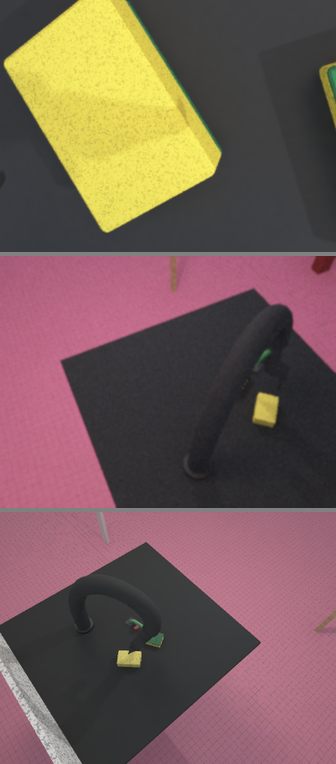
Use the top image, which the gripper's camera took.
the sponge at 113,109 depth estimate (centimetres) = 16.3
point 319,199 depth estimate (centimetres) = 18.5
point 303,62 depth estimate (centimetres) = 17.5
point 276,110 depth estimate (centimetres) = 18.2
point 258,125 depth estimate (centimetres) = 18.6
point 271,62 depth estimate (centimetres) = 17.9
